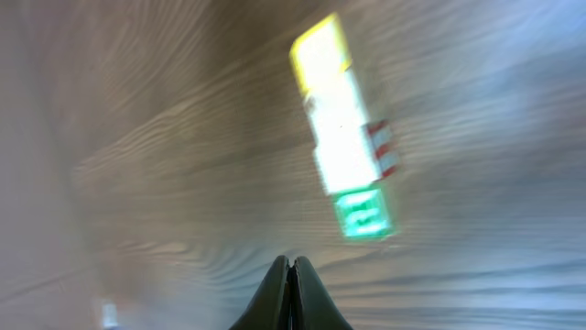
**What is the distance between the camera and pixel (297,156)?**
Approx. 22.7 centimetres.

**How far off is pixel (35,109) from whoever took this picture?**
Approx. 67.0 centimetres.

**Give me the depth of pixel (224,251).**
Approx. 31.6 centimetres.

**Where along the depth axis is pixel (123,23), counting from the camera?**
Approx. 36.1 centimetres.

**Is it more than 10 centimetres from the camera to pixel (478,303)?**
Yes.

**Find the depth of pixel (477,108).**
Approx. 14.7 centimetres.

**Where along the depth axis is pixel (253,221), counting from the camera?**
Approx. 27.6 centimetres.

**Between pixel (224,251) and pixel (253,221), what's the distance?**
Approx. 6.7 centimetres.

